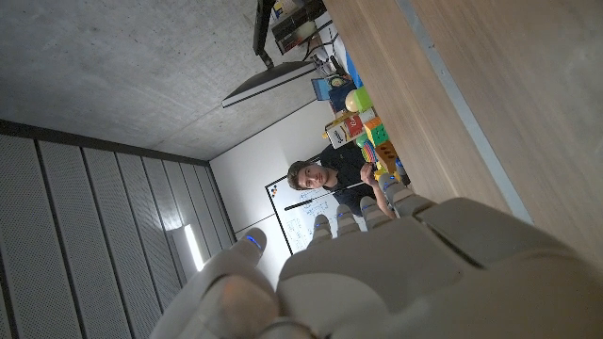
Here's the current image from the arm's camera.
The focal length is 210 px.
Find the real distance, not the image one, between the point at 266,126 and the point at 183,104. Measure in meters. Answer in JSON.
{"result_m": 0.99}
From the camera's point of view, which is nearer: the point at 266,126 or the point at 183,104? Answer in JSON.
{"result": "point at 183,104"}
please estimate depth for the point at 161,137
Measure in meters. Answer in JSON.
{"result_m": 1.75}
